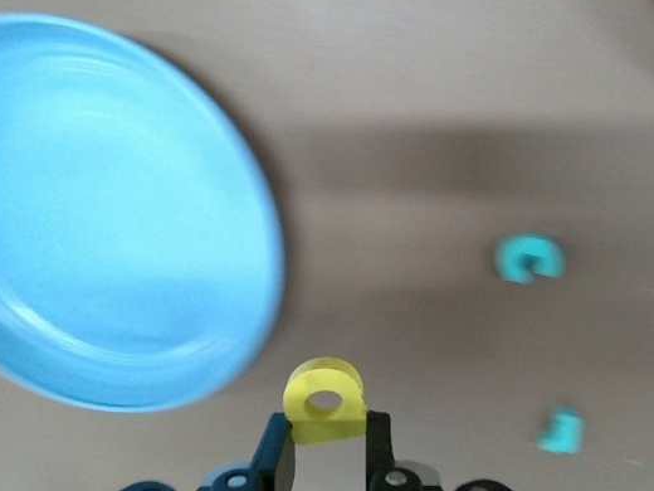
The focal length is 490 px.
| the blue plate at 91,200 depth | 25.2 centimeters. |
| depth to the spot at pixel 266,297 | 23.5 centimeters. |
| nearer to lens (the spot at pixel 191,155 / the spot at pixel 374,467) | The spot at pixel 374,467. |
